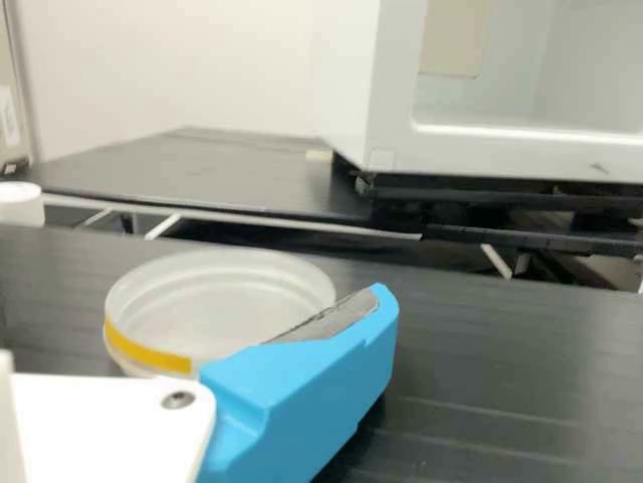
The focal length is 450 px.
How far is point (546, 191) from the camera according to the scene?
0.385 meters

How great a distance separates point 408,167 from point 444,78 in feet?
0.921

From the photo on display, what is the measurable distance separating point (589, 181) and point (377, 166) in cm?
17.8

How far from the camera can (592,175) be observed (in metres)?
0.371

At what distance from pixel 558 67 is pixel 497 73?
0.070 m

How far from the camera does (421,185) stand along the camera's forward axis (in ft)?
1.214

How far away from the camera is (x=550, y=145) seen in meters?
0.361

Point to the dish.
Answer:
(216, 303)

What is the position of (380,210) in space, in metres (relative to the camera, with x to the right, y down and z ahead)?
(0.051, -0.026, 0.390)

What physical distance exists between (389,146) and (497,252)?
128 millimetres

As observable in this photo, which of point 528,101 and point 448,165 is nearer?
point 448,165

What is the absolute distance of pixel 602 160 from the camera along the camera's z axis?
1.201 feet

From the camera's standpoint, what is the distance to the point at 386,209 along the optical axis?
15.30 inches

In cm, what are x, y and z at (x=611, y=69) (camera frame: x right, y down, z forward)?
(30.8, -18.1, 48.2)

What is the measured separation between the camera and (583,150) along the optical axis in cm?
36.3

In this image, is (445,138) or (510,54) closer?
(445,138)

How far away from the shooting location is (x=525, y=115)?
60.1 cm
